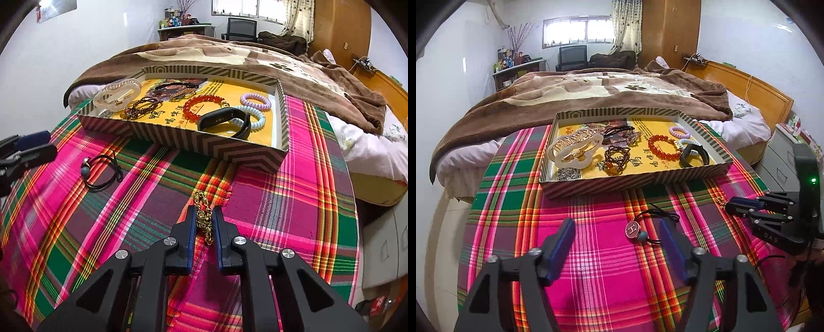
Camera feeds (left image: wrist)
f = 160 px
The range from the camera to the striped cardboard tray at <204, 150> is 16 centimeters.
Out of the spot at pixel <211, 141> and the spot at pixel <108, 66>, the one further from the camera is the spot at pixel <108, 66>.
From where the picture was taken, the spot at pixel <152, 227> is about 12 centimeters away.
Along the camera's viewing axis, the spot at pixel <326, 193> is 14 centimeters out.
From the spot at pixel <108, 66> to the striped cardboard tray at <204, 150> it is 73 centimeters.
Looking through the camera, the spot at pixel <277, 67> is about 63 centimeters away.
